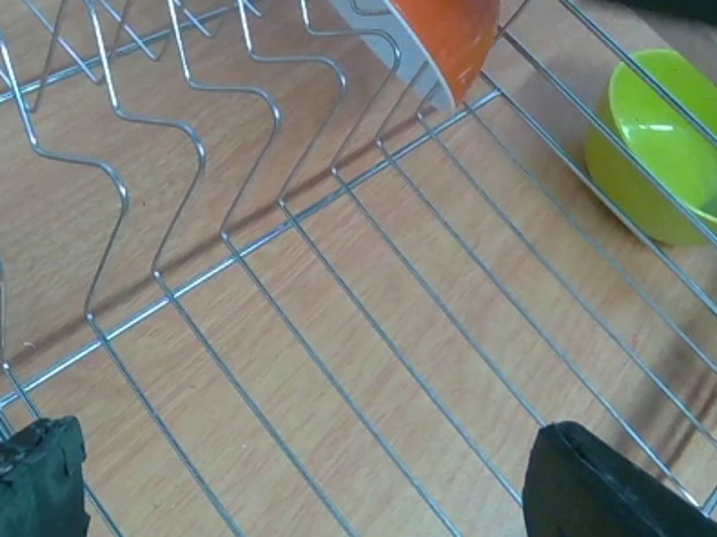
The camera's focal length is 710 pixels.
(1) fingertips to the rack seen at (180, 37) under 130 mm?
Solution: No.
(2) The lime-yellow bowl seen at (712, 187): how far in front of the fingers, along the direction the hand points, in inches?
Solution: ~11.6 in.
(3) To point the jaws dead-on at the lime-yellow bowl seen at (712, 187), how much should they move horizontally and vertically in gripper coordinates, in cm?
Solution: 22.6 cm right; 9.0 cm down.
